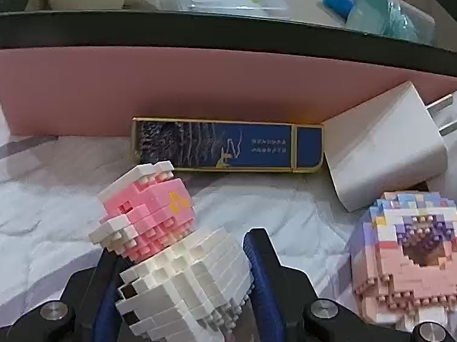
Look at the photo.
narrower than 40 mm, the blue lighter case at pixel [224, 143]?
yes

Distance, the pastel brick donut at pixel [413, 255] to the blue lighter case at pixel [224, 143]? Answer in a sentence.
The estimated distance from the blue lighter case at pixel [224, 143] to the pastel brick donut at pixel [413, 255] is 83 mm.

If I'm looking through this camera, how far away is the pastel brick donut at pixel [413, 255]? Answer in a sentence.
The estimated depth of the pastel brick donut at pixel [413, 255] from the camera is 109 mm.

